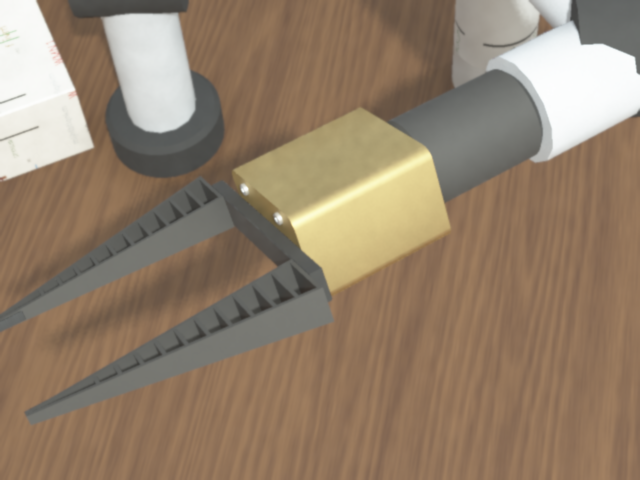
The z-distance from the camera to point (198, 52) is 97.9 cm.
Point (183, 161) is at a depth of 89.4 cm.
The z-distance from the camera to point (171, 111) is 87.4 cm.
